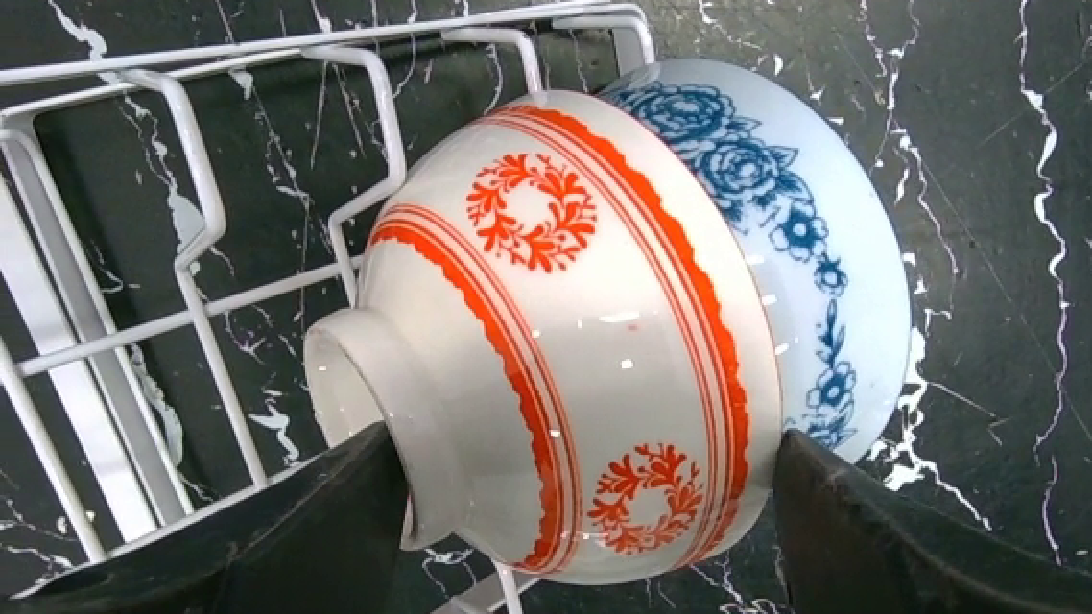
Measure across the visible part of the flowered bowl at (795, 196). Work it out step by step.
Real span ≈ 9.0 cm
Edges: (690, 59), (891, 413)
Span in the image = √((891 − 690)² + (413 − 59)²) = 407 px
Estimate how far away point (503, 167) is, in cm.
13.5
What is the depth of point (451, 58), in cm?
23.1
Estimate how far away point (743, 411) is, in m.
0.134
